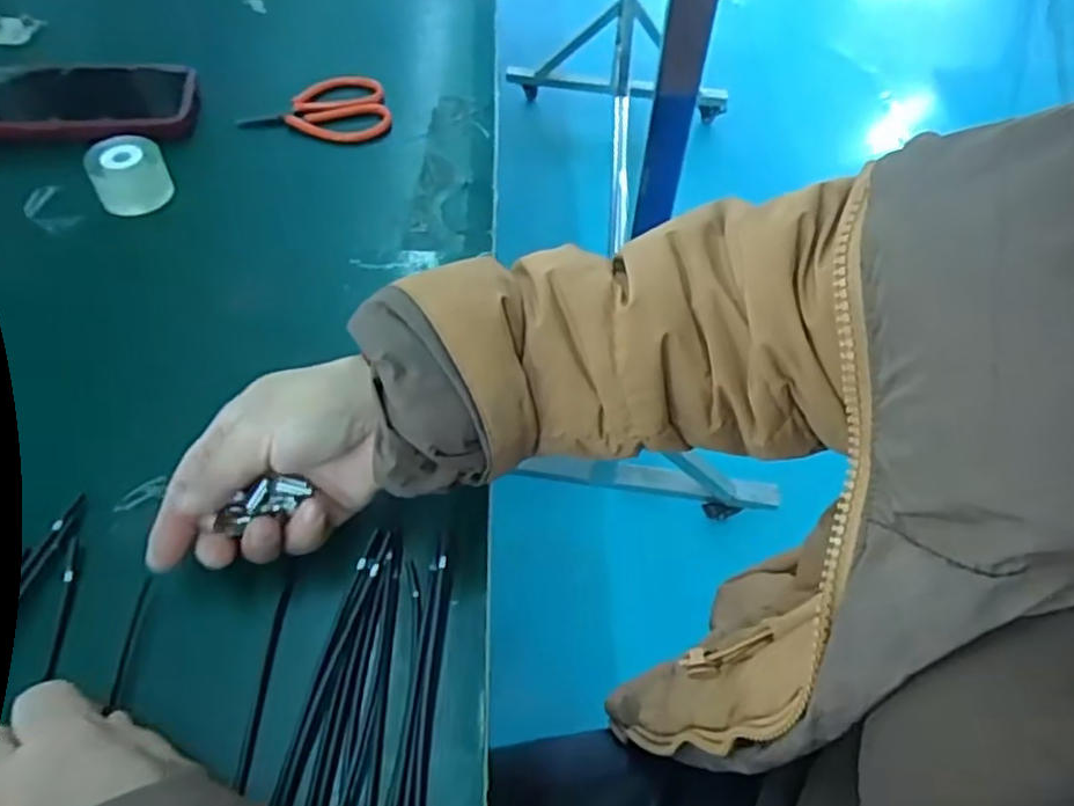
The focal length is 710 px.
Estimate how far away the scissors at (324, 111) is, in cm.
58.7
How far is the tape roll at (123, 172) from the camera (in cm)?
50.4
